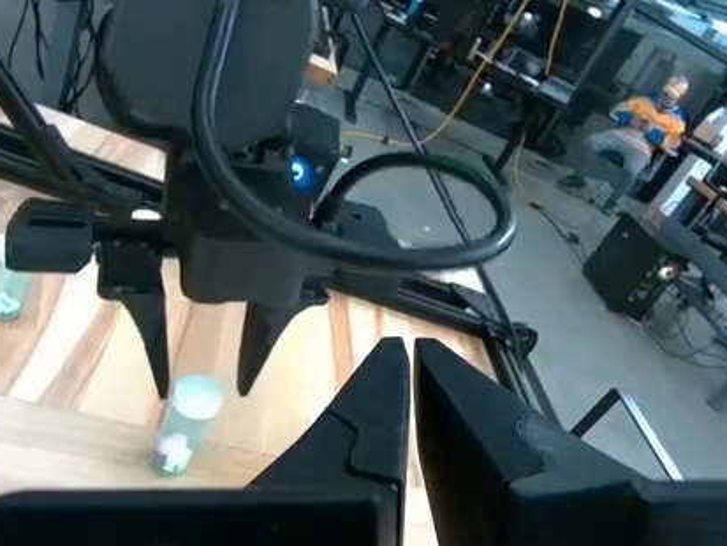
1. the spot at (277, 333) or the spot at (520, 416) nearer to camera
The spot at (520, 416).
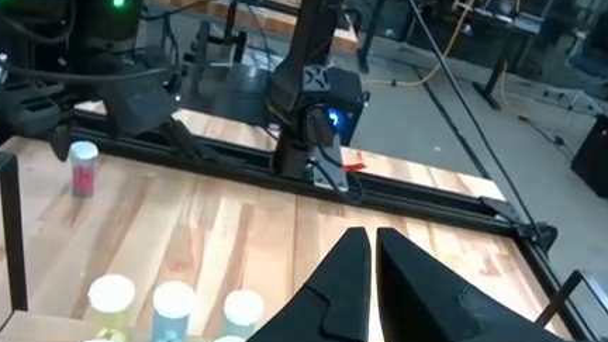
2. the spot at (522, 169) or the spot at (477, 23) nearer to camera
The spot at (522, 169).
